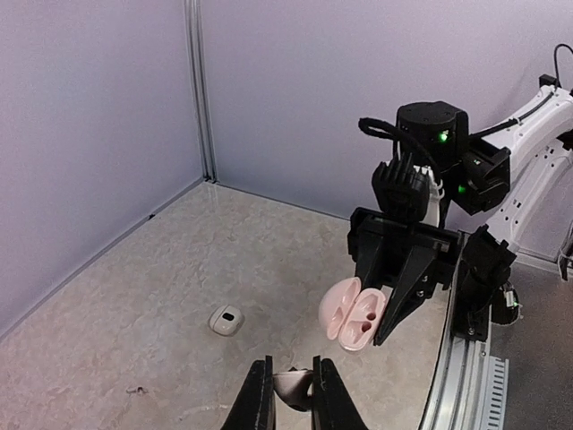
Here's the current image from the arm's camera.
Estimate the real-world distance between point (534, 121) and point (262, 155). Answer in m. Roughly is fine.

About 0.67 metres apart.

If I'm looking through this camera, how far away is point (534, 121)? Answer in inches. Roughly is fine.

I'd estimate 12 inches.

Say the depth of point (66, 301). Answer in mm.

Somewhere near 519 millimetres.

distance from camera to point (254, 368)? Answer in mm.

Estimated at 85 millimetres.

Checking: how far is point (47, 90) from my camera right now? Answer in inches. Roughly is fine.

Approximately 18 inches.

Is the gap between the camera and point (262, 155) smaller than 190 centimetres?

yes

